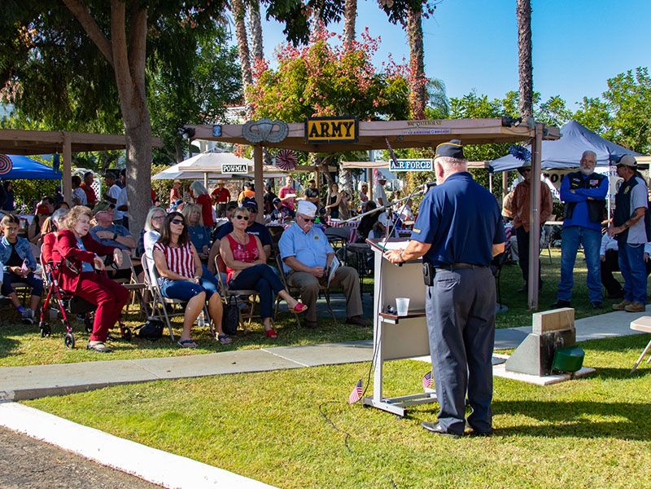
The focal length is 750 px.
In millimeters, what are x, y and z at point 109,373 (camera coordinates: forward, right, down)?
(6711, -1938, 1157)

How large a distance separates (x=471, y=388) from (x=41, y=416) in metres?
3.09

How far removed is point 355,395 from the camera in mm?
5715

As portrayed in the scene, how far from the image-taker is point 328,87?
70.3ft

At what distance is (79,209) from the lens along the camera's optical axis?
8.28 metres

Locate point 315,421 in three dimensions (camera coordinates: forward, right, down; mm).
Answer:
(5324, -72, 1260)

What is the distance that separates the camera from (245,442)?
4883 mm

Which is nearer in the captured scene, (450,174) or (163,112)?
(450,174)

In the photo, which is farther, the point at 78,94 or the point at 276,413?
the point at 78,94

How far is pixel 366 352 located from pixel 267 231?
3.30 meters

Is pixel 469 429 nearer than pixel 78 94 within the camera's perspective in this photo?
Yes

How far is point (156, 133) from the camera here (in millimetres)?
39938

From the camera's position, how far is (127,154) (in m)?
11.1

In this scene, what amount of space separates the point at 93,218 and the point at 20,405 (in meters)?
5.03

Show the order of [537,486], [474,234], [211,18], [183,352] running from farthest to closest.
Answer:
1. [211,18]
2. [183,352]
3. [474,234]
4. [537,486]

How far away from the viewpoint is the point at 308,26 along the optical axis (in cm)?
1312

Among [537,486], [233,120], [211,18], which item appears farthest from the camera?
[233,120]

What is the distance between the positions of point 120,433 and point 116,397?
94 centimetres

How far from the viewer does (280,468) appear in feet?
14.5

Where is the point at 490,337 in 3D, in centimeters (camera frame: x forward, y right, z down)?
(504, 111, 63)

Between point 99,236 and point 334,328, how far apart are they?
3.50 meters

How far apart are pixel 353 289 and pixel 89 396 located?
13.4 feet

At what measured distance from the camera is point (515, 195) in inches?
471
